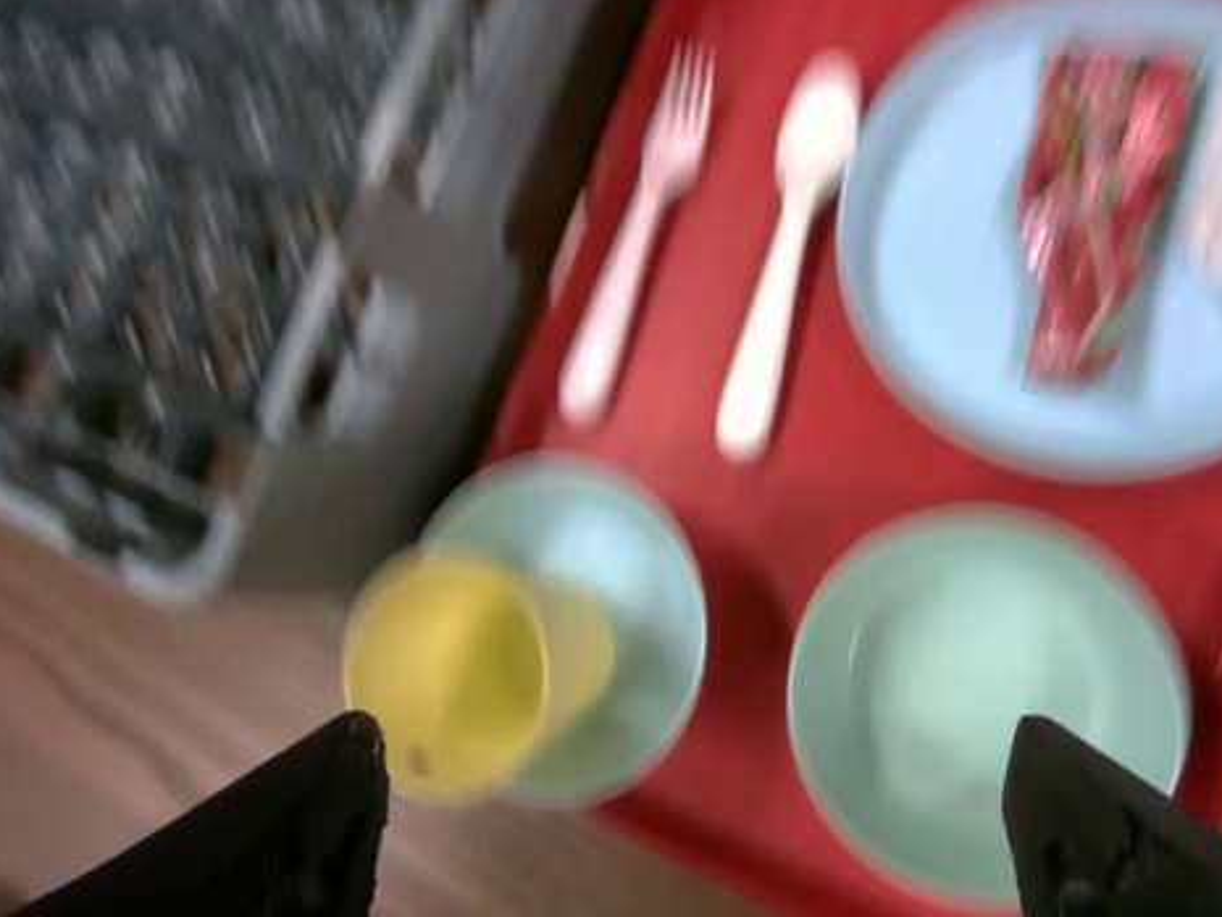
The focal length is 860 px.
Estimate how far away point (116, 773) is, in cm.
40.5
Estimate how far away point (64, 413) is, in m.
0.427
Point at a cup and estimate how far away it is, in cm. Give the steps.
Position in the image: (476, 642)
Edge pixels: (346, 642), (577, 722)
Apparent span = sqrt((577 - 346)^2 + (722 - 642)^2) = 244 px
Physical span ≈ 8.3 cm
Depth = focal length * physical span / apparent span = 860 * 8.3 / 244 = 29.3 cm
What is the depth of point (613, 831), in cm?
33.9
